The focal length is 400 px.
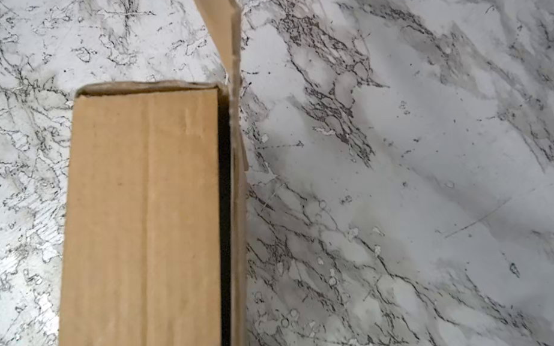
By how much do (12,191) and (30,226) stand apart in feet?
0.090

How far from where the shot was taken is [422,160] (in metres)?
0.298

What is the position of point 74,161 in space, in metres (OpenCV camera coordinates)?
(-0.054, -0.003, 0.103)

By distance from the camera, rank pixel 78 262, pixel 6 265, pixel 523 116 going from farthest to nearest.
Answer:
pixel 523 116, pixel 6 265, pixel 78 262

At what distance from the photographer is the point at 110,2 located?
300 mm

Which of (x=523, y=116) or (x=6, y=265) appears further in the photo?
(x=523, y=116)

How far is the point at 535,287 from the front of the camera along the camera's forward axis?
289 mm

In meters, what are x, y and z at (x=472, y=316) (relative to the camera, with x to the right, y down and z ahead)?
(0.126, 0.086, 0.283)

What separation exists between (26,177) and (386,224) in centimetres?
25.5

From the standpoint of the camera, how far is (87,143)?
10.3cm

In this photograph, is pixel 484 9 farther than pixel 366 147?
Yes

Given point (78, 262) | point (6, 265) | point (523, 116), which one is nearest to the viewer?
point (78, 262)

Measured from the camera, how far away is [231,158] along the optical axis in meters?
0.103

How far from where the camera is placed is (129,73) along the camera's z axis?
0.292 metres

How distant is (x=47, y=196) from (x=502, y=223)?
317 mm

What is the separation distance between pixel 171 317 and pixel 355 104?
0.768ft

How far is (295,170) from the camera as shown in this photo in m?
0.289

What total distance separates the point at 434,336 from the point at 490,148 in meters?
0.129

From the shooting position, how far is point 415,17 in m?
0.316

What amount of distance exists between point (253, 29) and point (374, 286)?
0.635 feet

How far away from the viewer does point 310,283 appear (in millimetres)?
277

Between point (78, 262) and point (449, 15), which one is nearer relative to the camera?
point (78, 262)

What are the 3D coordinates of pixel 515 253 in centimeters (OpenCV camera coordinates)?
(16.0, 5.0, 29.2)
